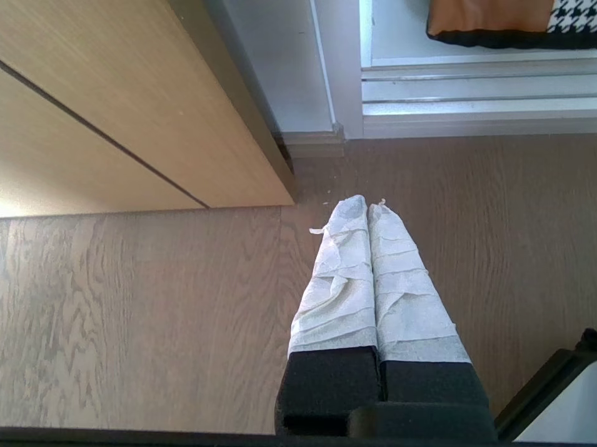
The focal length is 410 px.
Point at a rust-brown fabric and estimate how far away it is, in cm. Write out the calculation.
Location: (466, 20)
Opposite edges: (429, 17), (549, 17)
Span in pixels = 549 - 429 = 120 px
Actual span ≈ 17.3 cm
Distance = focal length · actual span / span in pixels = 410 · 17.3 / 120 = 59.1 cm
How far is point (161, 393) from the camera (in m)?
0.666
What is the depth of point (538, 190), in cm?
68.9
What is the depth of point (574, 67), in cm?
64.9
